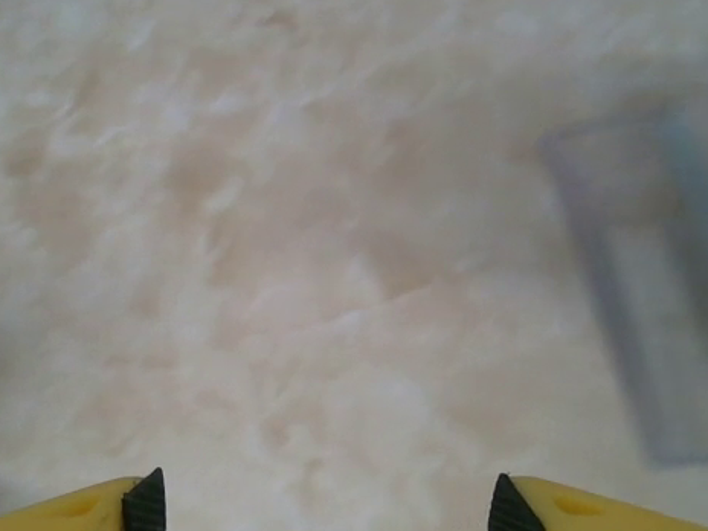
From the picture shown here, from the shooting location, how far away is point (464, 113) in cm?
27.7

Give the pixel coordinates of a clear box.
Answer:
[696, 289]

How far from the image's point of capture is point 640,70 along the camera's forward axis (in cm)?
25.8

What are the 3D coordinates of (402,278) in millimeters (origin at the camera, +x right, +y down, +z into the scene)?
(20, 6, 260)

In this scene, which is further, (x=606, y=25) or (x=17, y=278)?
(x=17, y=278)

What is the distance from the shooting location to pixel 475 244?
0.255m

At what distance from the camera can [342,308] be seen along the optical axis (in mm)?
264

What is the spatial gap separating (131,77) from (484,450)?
28.9cm

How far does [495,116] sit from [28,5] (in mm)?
349

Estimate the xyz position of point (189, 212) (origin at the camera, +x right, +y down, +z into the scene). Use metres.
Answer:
(-0.085, -0.027, 0.308)

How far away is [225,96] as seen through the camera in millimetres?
327

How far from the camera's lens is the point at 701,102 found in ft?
0.806

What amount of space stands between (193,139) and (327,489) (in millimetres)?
195

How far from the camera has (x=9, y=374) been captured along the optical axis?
0.311 m

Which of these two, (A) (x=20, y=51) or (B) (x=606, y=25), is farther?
(A) (x=20, y=51)

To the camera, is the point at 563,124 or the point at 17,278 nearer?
the point at 563,124

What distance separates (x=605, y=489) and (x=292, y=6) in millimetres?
280

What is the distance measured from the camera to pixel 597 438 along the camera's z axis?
0.712 feet
